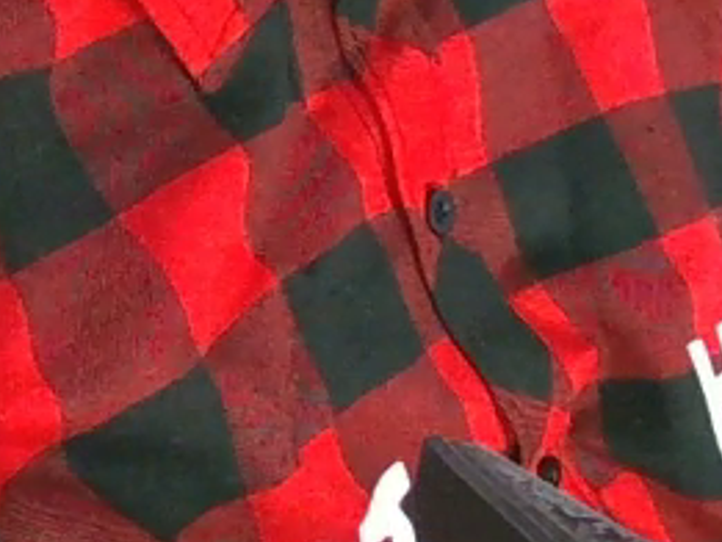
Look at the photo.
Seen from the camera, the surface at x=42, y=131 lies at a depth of 9.6 inches.
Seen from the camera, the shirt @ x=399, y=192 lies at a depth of 12.5 inches.
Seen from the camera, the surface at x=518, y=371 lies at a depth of 13.2 inches.
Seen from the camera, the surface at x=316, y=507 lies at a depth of 11.3 inches.
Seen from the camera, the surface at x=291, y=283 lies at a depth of 11.5 inches.
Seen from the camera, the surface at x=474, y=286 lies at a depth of 13.2 inches.
